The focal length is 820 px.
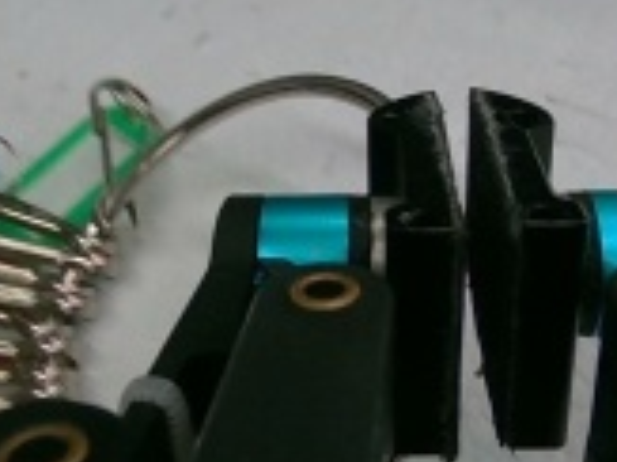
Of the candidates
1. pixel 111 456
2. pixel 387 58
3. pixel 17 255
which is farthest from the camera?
pixel 387 58

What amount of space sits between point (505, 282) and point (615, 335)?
0.058 ft

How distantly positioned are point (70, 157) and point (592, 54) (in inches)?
4.51

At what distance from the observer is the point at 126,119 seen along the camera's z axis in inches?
7.11

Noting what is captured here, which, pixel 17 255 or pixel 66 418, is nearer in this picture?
pixel 66 418

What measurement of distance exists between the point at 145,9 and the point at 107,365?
97 millimetres

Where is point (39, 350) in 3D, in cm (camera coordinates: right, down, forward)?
(-4.9, 2.2, 15.6)

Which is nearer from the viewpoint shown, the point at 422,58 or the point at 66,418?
the point at 66,418

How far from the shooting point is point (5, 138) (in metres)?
0.192

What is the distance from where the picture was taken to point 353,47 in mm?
185

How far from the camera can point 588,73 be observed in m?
0.166

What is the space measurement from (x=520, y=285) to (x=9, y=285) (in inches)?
4.21

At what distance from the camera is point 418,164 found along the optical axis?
0.101m

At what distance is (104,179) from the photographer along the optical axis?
0.176 meters

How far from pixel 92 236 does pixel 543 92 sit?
3.73 inches

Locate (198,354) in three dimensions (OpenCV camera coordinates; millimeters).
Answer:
(-10, 12, 81)

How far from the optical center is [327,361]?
67 mm

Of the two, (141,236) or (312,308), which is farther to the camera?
(141,236)

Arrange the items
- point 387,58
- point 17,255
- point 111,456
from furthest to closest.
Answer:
point 387,58, point 17,255, point 111,456

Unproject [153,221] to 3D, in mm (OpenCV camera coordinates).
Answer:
(-31, -2, 169)

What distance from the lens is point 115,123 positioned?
7.15 inches

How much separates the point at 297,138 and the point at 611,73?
0.067 m

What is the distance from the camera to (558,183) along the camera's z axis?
6.00 inches
